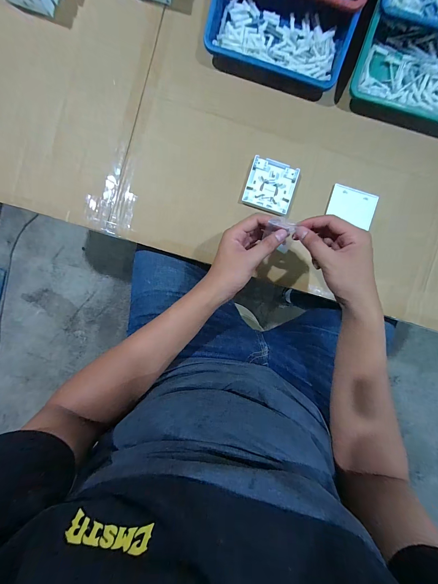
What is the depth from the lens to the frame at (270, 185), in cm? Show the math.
Edges: (278, 161), (263, 210)
Actual span across the line of sight ~ 9.5 cm
Span in pixels = sqrt((278 - 263)**2 + (210 - 161)**2) = 51 px
Focal length ~ 250 px
Depth = focal length * actual span / span in pixels = 250 * 9.5 / 51 = 46.6 cm
